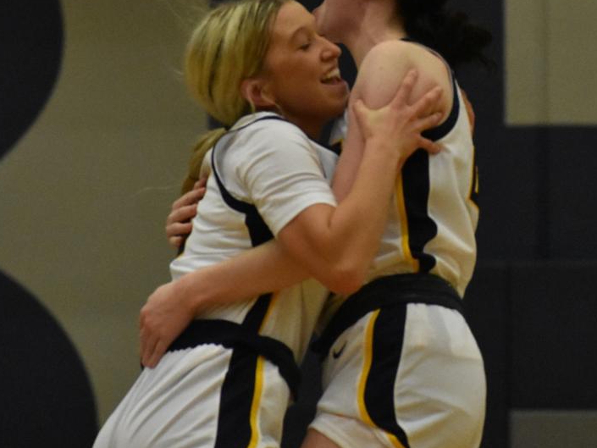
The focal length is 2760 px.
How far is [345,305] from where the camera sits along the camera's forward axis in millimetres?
4983

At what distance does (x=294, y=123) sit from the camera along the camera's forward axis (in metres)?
5.36

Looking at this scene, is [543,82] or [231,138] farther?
[543,82]

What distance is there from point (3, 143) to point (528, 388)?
2370mm

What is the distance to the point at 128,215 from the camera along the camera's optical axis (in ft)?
35.9

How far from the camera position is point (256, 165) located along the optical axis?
4.74 m

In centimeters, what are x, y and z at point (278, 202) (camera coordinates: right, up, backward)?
(-3, 4, -467)

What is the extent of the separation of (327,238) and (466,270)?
2.15ft

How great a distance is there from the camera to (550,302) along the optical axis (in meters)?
10.2

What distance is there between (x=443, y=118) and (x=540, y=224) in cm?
564

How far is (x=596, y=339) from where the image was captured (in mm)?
10199

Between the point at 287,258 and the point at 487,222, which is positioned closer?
the point at 287,258

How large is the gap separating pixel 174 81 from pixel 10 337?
3.95 feet

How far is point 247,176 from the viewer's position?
188 inches

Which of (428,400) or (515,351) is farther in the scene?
(515,351)

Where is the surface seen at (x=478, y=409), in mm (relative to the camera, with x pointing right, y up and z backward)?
(321, -332, -4932)

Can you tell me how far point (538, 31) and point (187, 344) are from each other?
5.91 m

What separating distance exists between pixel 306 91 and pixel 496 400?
5.04 m

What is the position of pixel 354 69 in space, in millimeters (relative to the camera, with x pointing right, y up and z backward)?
(212, 589, -10474)

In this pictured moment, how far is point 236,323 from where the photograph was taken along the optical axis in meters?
4.80

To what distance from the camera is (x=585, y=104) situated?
10.6 metres
